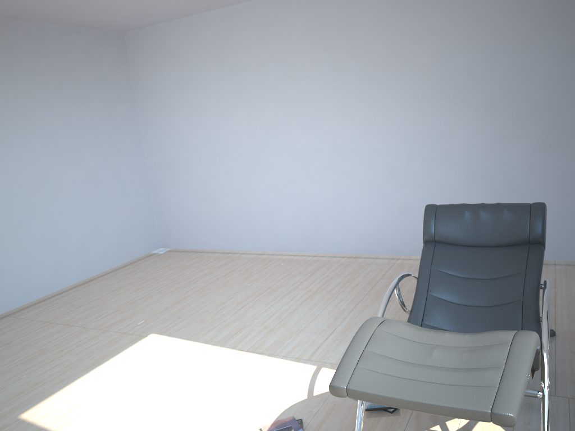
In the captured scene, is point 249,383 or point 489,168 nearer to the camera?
point 249,383

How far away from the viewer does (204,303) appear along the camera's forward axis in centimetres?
473

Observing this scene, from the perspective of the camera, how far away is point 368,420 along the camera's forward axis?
2690 mm

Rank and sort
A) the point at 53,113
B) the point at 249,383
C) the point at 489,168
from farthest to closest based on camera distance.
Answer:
the point at 53,113 > the point at 489,168 > the point at 249,383

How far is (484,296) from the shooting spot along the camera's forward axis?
9.42 ft

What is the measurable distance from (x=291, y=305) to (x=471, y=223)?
6.06 ft

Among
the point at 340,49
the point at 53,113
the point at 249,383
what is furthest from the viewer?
the point at 53,113

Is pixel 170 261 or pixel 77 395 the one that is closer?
pixel 77 395

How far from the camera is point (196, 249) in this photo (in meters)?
6.71

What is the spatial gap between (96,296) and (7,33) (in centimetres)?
284

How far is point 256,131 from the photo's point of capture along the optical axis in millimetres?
5859

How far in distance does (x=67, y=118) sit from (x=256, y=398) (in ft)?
13.6

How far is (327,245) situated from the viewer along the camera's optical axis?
5768mm

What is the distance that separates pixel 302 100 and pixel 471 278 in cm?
314

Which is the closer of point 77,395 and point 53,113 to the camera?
point 77,395

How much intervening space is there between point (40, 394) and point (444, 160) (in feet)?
13.1

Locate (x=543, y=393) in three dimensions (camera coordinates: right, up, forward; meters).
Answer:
(1.04, -0.72, 2.03)

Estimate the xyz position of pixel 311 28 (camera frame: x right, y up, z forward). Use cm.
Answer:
(26, 198, 527)

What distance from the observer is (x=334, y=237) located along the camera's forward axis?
5703 millimetres

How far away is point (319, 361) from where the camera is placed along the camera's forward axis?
3.39 meters

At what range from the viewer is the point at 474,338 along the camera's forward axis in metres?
2.02

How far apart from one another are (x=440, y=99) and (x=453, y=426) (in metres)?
3.23

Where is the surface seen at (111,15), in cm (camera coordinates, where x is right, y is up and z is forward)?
(-192, 218, 543)
